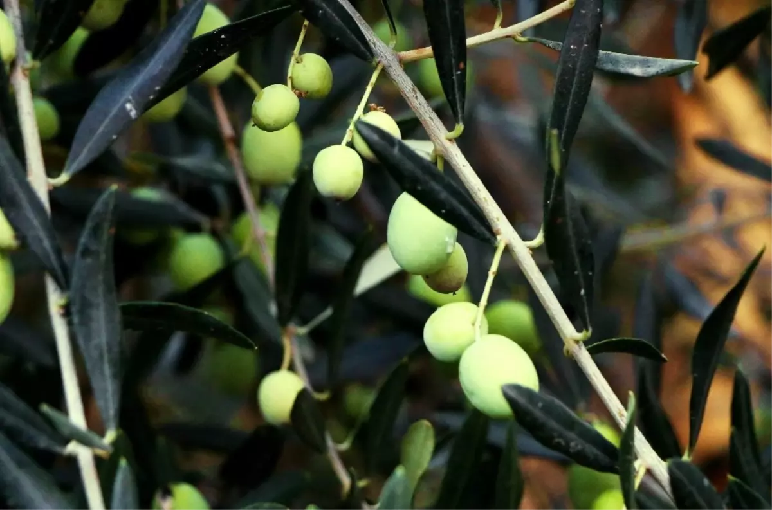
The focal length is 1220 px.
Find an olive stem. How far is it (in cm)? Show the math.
Location: (242, 180)
Edge pixels: (212, 85), (273, 286)
Span in the image = √((273 − 212)² + (286 − 85)²) = 210 px
Physical span ≈ 6.2 cm
Depth = focal length × physical span ÷ span in the image = 1220 × 6.2 ÷ 210 = 36.0 cm
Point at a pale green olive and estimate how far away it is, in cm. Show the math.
Location: (418, 236)
Edge pixels: (396, 200), (439, 269)
Span in the image = √((439 − 396)² + (269 − 200)²) = 81 px
Physical span ≈ 1.6 cm
Depth = focal length × physical span ÷ span in the image = 1220 × 1.6 ÷ 81 = 24.1 cm
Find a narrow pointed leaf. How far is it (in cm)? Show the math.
Location: (97, 307)
Edge pixels: (97, 200), (107, 429)
Span in the image = √((107 − 97)² + (429 − 200)²) = 229 px
Physical span ≈ 5.3 cm
Depth = focal length × physical span ÷ span in the image = 1220 × 5.3 ÷ 229 = 28.2 cm
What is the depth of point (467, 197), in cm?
24.9
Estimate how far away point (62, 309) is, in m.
0.292
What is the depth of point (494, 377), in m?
0.238
